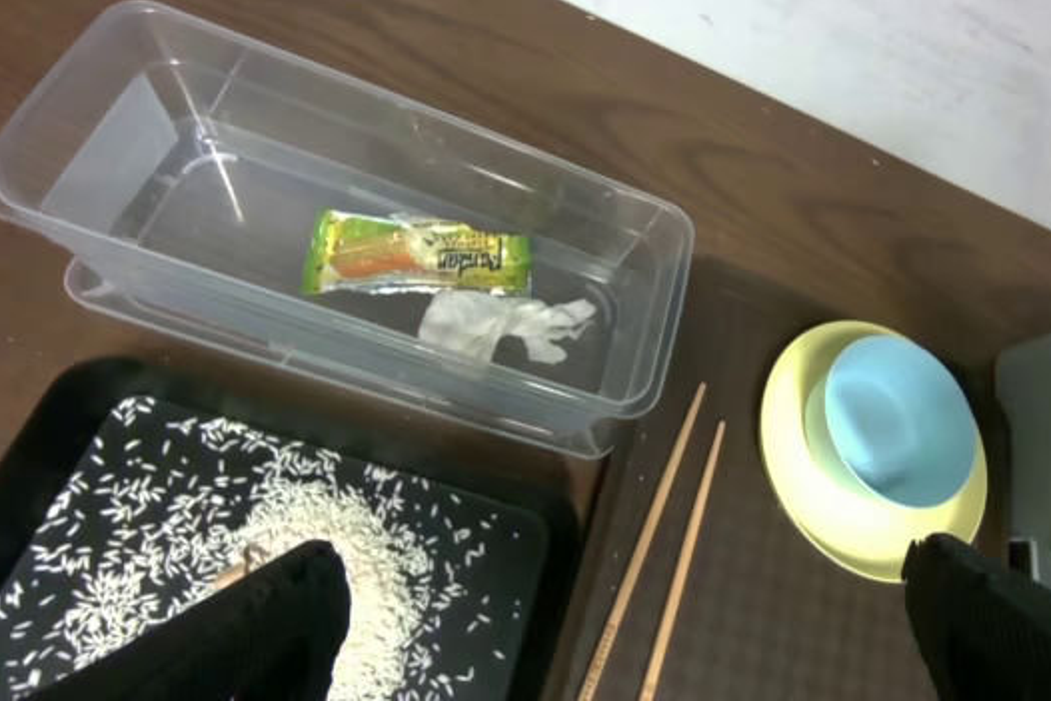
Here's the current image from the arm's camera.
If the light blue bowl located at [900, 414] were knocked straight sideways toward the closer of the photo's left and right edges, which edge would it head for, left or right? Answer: right
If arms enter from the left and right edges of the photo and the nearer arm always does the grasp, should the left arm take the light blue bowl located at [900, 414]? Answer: no
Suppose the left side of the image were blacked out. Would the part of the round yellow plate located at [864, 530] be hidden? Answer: no
